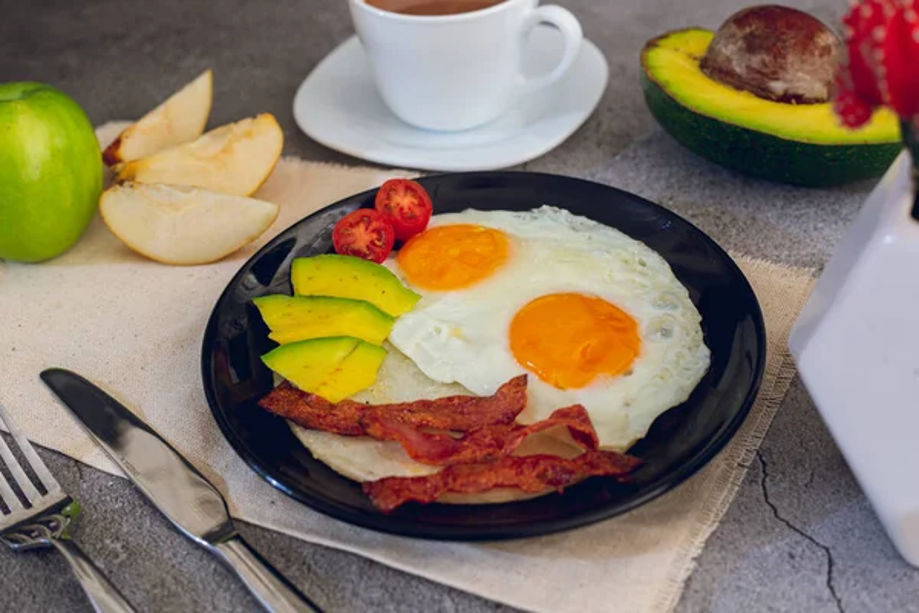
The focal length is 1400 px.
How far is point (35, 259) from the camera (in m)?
0.686
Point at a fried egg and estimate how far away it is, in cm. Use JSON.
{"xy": [550, 317], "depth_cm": 58.3}
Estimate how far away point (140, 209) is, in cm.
68.1
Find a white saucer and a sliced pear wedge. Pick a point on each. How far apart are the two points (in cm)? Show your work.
White saucer: pixel (408, 146), depth ≈ 74.2 cm
Sliced pear wedge: pixel (183, 221), depth ≈ 67.8 cm
Difference in the image plane ≈ 11.6 cm
Depth difference = 74.2 − 67.8 = 6.4 cm
Straight-line distance = √(difference in the image plane² + depth difference²) = √(11.6² + 6.4²) = 13.2 cm
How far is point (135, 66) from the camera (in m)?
0.879
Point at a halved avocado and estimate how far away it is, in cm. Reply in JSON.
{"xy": [758, 123], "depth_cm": 66.6}
